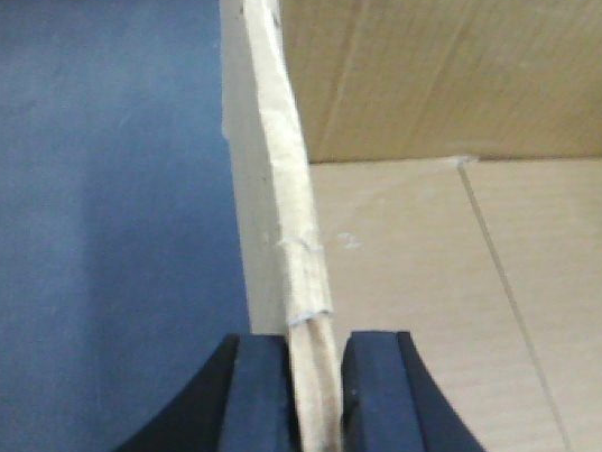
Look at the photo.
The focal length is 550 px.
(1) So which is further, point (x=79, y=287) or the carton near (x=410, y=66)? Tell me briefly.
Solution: Point (x=79, y=287) is further away.
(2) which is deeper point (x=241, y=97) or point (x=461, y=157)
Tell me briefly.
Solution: Point (x=461, y=157) is further.
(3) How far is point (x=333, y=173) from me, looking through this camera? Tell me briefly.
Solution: Roughly 35.3 cm.
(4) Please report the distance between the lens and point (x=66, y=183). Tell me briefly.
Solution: Depth: 62.5 cm.
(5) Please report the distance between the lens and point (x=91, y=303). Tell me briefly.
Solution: It's roughly 53.8 cm from the lens.
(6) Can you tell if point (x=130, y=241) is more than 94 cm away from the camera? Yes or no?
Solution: no
